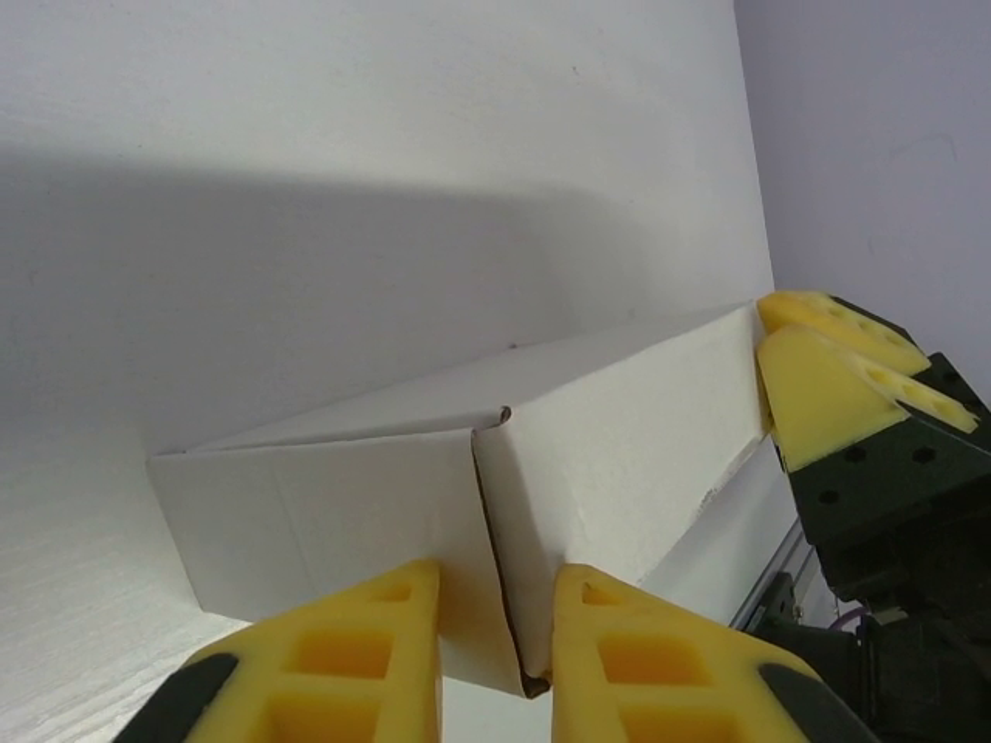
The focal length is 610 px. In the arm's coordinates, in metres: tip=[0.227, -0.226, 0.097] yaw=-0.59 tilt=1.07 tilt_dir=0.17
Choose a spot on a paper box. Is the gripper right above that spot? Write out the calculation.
Paper box: pixel (507, 465)
Going straight down, the gripper lands at: (218, 556)
Offset right in the picture: about -0.013 m (measured parallel to the ground, though from here the point appears right of the landing spot)
Offset up in the picture: about 0.020 m
Picture right, in the arm's axes = (cos(yaw), sin(yaw)) = (cos(-0.59), sin(-0.59)) = (0.831, -0.556)
Picture up, in the arm's axes = (-sin(yaw), cos(yaw)) = (0.556, 0.831)
Move = offset right * picture right + offset up * picture up = -0.013 * (0.831, -0.556) + 0.020 * (0.556, 0.831) = (0.000, 0.024) m
New position = tip + move = (0.227, -0.226) + (0.000, 0.024) = (0.227, -0.202) m
Distance to move = sqrt(0.000^2 + 0.024^2) = 0.024 m
Lined up (within 0.02 m)? 0.024 >= 0.02, so no
